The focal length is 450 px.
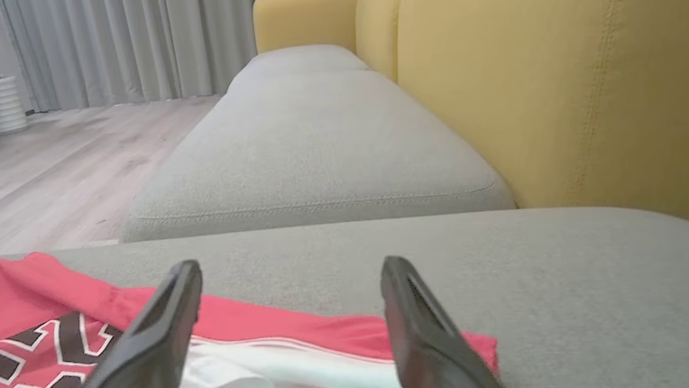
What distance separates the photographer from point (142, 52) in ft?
11.430

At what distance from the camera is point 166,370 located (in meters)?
0.078

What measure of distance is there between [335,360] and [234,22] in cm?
371.1

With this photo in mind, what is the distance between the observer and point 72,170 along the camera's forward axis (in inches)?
77.30

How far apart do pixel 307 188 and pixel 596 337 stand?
403 mm

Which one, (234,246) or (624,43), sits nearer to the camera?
(234,246)

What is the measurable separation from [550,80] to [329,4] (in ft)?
7.719

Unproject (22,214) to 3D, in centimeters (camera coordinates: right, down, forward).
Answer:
(-119.7, 6.8, 150.7)

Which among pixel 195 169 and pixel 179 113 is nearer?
pixel 195 169

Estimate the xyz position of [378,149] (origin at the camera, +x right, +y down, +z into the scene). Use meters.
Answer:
(0.050, -0.067, 0.698)

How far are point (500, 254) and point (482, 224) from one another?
0.219 feet

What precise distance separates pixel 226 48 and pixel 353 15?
1315mm

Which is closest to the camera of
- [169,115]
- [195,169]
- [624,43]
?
[624,43]

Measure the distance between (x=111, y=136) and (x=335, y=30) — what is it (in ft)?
4.861

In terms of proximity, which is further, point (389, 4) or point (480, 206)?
point (389, 4)

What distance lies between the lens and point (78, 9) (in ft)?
10.940

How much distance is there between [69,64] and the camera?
3466 millimetres

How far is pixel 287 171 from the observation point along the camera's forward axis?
64.4 centimetres

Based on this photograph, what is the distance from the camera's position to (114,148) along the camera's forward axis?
2292mm

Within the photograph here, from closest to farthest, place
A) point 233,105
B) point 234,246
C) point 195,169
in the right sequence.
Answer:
point 234,246, point 195,169, point 233,105

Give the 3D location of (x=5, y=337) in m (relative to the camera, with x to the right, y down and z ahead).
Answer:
(-0.223, 0.094, 0.257)

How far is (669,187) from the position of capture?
56.7 cm

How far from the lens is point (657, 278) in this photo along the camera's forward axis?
334 mm
